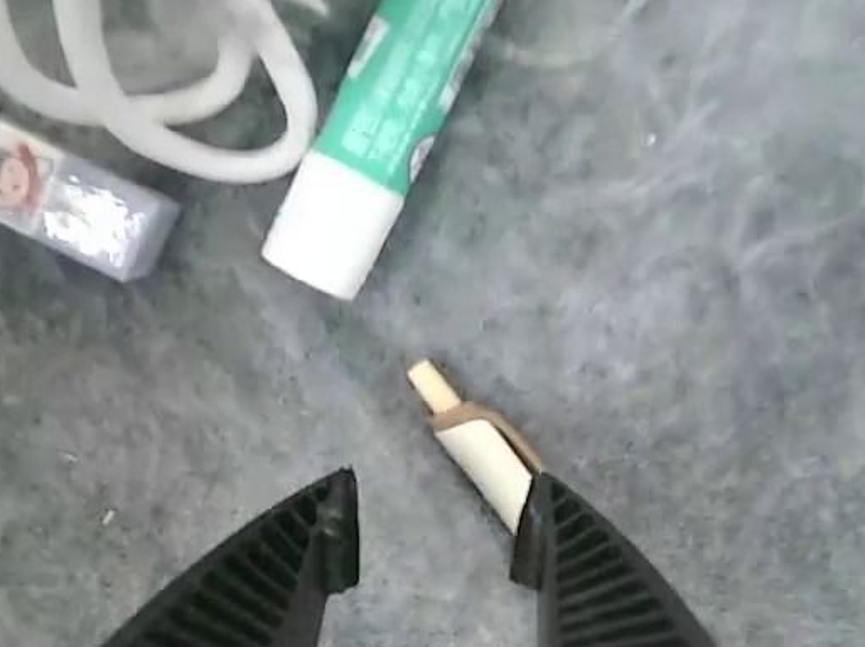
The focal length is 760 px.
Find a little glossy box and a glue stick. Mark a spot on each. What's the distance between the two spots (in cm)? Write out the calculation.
Little glossy box: pixel (21, 172), depth ~ 13.9 cm
Glue stick: pixel (381, 122), depth ~ 13.4 cm
Offset across the image ~ 6.6 cm
Depth offset = 13.9 - 13.4 = 0.5 cm
Distance = sqrt(offset across the image**2 + depth offset**2) = sqrt(6.6**2 + 0.5**2) = 6.6 cm
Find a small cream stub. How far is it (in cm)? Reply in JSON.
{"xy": [472, 440], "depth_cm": 15.4}
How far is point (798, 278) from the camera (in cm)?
15.9
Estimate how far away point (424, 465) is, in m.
0.16
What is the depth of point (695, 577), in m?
0.17
